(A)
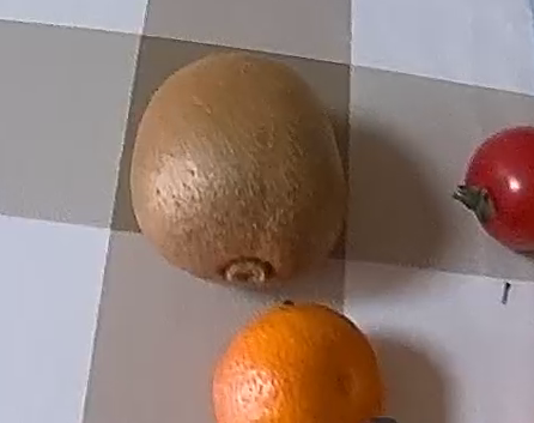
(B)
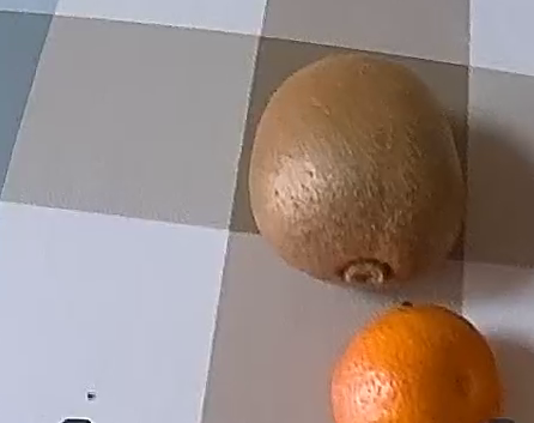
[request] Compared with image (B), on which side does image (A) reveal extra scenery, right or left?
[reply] right
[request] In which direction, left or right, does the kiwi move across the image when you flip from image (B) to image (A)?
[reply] left
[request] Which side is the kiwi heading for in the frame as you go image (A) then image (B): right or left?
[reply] right
